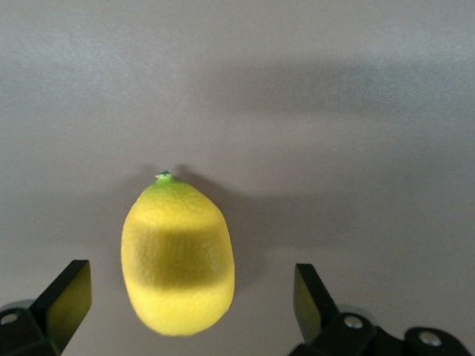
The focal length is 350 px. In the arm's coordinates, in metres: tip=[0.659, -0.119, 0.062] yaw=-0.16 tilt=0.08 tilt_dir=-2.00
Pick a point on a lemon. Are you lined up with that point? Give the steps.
Lemon: at (177, 257)
Where the gripper would land: (194, 268)
Offset right in the image ≈ -0.009 m
Offset up in the image ≈ 0.006 m
Image right, in the arm's axes = (cos(yaw), sin(yaw)) = (cos(-0.16), sin(-0.16)) = (0.987, -0.159)
Image up, in the arm's axes = (-sin(yaw), cos(yaw)) = (0.159, 0.987)
Move = offset right × image right + offset up × image up = -0.009 × (0.987, -0.159) + 0.006 × (0.159, 0.987) = (-0.008, 0.007) m
Target = tip + move = (0.659, -0.119) + (-0.008, 0.007) = (0.651, -0.112) m
Length of the move = √((-0.008)² + 0.007²) = 0.011 m
Lined up (within 0.02 m)? 0.011 < 0.02, so yes
